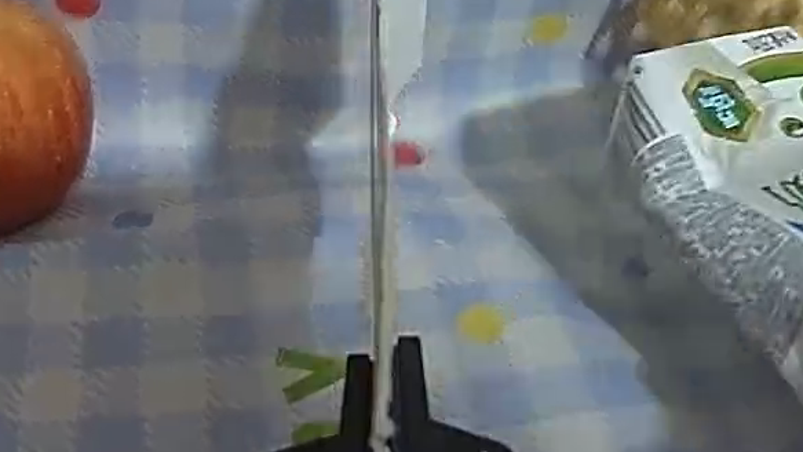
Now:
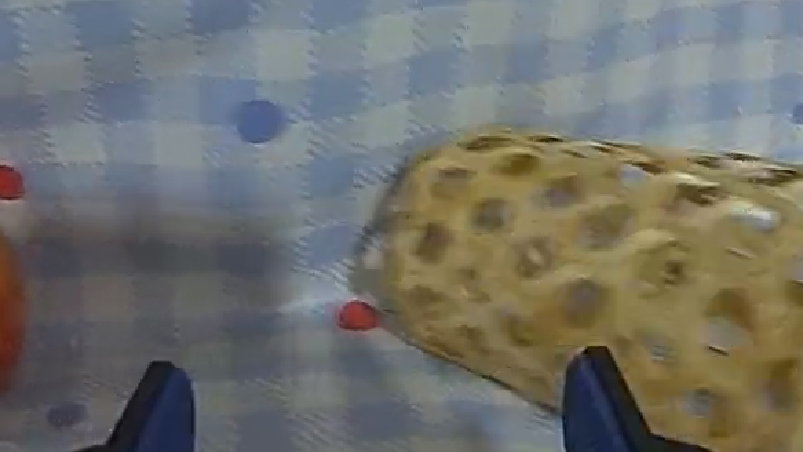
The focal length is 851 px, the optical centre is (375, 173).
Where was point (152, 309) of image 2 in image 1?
[209, 135]
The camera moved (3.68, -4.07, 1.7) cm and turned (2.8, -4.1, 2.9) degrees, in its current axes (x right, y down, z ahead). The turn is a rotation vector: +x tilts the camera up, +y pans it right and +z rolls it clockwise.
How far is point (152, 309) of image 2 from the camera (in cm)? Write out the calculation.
In image 1: (209, 135)
Lens distortion: small
Corrected for the turn = (209, 135) rotated by (-2.8, 4.1, -2.9) degrees = (271, 184)
Disparity in y = 184 - 309 = -125 px
Pixels from centre = 184 - 173 = 11 px
Depth = (focal length × move down - pixels from centre × move ahead) / disparity = (851 × (-4.07) - 11 × 1.7) / (-125) = (-3463.57 - 18.7) / (-125) = -3482.27 / (-125) = 27.9 cm
